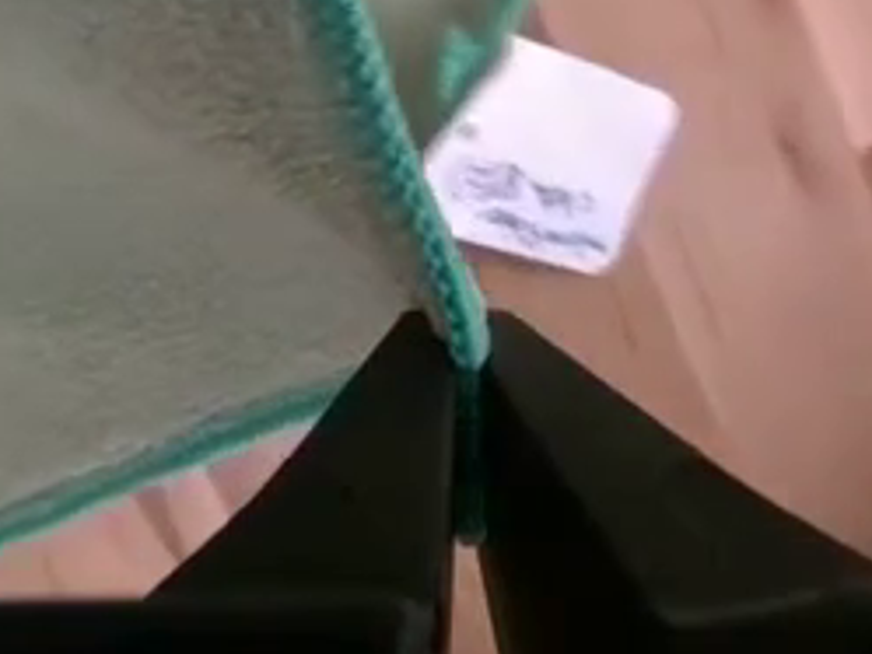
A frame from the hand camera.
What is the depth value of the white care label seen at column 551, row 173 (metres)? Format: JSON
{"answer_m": 0.202}
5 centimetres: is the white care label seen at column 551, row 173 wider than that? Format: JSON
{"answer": false}
